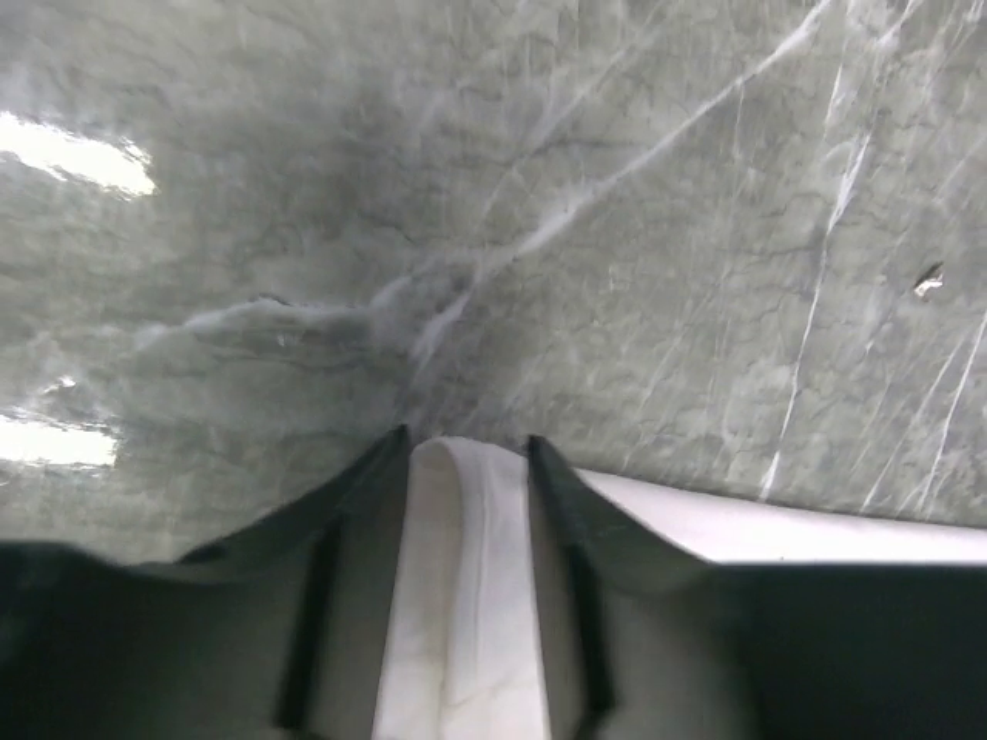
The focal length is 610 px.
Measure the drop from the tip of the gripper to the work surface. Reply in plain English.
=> The tool tip's height over the work surface is 1.7 cm.
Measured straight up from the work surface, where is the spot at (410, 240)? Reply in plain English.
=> Measured up from the work surface, the spot at (410, 240) is at 0.0 cm.
